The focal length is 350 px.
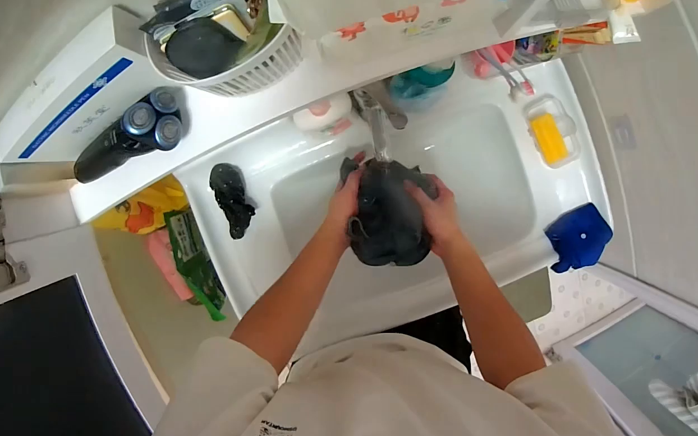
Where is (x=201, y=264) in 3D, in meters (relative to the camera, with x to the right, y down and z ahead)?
(-0.342, 0.108, 0.752)

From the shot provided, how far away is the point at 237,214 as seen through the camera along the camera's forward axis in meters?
0.627

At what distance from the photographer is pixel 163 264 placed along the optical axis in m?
0.914

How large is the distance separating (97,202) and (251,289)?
0.418m

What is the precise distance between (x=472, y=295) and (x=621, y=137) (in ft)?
1.409

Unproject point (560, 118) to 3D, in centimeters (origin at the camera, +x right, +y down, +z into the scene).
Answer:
(42.6, -20.1, 58.7)

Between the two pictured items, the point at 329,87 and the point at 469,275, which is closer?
the point at 329,87

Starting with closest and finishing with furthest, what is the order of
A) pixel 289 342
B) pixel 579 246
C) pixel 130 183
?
pixel 130 183
pixel 289 342
pixel 579 246

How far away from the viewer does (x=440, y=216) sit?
521 mm

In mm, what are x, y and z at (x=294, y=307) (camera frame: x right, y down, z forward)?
(-77, 125, 468)

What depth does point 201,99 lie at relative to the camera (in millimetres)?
291

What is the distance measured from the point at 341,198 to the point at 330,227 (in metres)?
0.052

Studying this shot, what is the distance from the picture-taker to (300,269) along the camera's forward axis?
0.504 metres

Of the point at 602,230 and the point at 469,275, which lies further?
the point at 602,230

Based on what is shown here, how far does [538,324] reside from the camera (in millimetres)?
1462

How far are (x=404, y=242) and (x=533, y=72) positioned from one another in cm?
45.3

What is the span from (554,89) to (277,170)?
0.580m

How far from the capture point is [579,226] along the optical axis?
588mm

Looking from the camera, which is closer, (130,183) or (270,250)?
(130,183)

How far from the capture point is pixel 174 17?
19.5cm

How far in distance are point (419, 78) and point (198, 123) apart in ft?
0.988

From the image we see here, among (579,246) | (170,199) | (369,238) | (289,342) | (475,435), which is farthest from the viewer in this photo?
(170,199)

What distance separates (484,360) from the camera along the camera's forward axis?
425 mm
